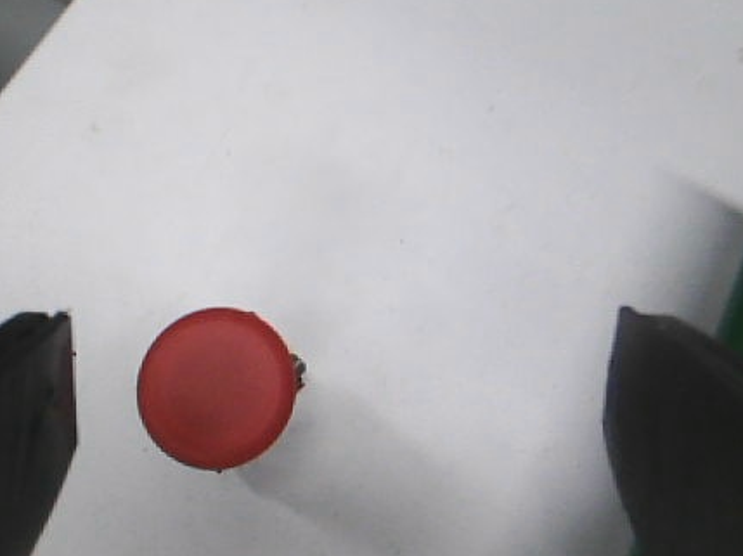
Say the depth of the red button. In centimetres, please. ~20.8 centimetres
I need the width of the red button. In centimetres, please. ~3.8 centimetres
